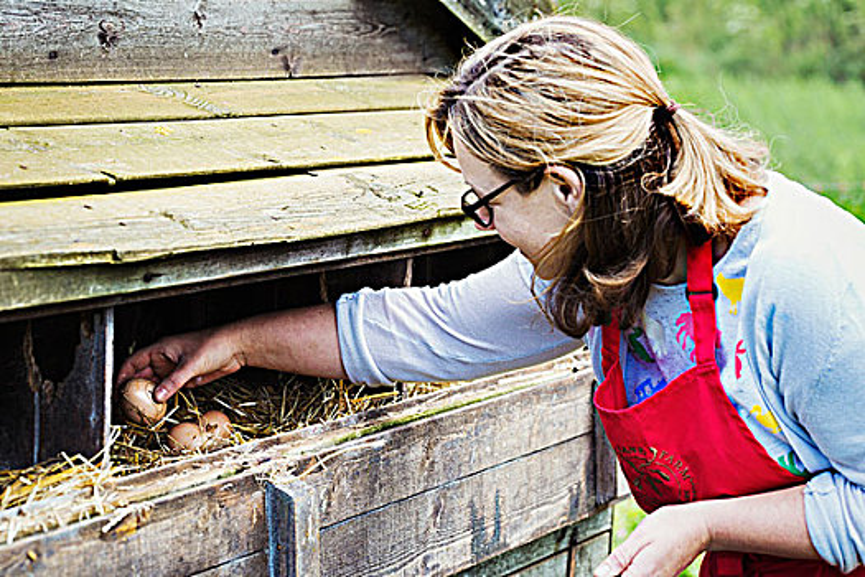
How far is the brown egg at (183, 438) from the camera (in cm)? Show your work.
Edges: (167, 436), (204, 436)
Physical size ≈ 7.6 cm
Size in pixels = 204 - 167 = 37 px
Focal length ≈ 1070 px
Distance from the camera = focal length * physical size / size in pixels = 1070 * 7.6 / 37 = 219.8 cm
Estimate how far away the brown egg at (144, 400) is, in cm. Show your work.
Edges: (143, 378), (143, 425)
Physical size ≈ 9.4 cm
Size in pixels = 425 - 378 = 47 px
Distance from the camera = focal length * physical size / size in pixels = 1070 * 9.4 / 47 = 214.0 cm
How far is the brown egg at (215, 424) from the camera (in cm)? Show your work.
Edges: (200, 424), (231, 425)
Physical size ≈ 6.5 cm
Size in pixels = sqrt((231 - 200)^2 + (425 - 424)^2) = 31 px
Distance from the camera = focal length * physical size / size in pixels = 1070 * 6.5 / 31 = 224.4 cm
